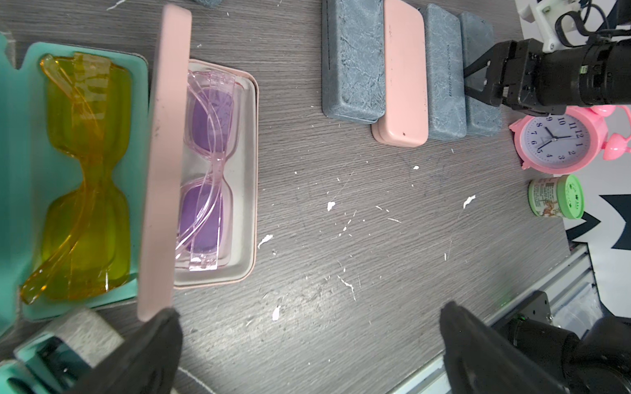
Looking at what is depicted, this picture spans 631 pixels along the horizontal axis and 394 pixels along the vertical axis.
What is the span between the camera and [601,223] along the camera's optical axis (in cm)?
55.6

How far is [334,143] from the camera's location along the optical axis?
11.52 inches

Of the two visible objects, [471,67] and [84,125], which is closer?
[84,125]

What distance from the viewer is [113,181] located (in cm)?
18.8

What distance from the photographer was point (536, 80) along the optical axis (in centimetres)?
30.1

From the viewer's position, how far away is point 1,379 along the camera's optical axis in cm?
15.4

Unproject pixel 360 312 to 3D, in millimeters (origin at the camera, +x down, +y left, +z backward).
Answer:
(110, -46, -299)

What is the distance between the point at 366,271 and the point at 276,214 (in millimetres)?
119

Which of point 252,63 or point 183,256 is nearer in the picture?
point 183,256

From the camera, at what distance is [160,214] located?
137 mm

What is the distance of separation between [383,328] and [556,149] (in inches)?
15.49

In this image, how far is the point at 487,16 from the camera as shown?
47.2cm

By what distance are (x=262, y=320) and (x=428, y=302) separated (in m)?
0.208

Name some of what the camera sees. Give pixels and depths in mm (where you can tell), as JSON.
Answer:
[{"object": "purple glasses", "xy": [213, 121]}, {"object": "upright pink lid", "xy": [165, 153], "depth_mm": 138}]

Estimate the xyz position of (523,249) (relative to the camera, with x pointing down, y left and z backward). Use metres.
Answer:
(0.078, -0.335, -0.467)

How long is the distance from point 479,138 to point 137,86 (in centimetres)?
45.1

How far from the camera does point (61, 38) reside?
0.179m

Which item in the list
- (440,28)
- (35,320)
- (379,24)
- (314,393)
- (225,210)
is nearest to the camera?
(35,320)
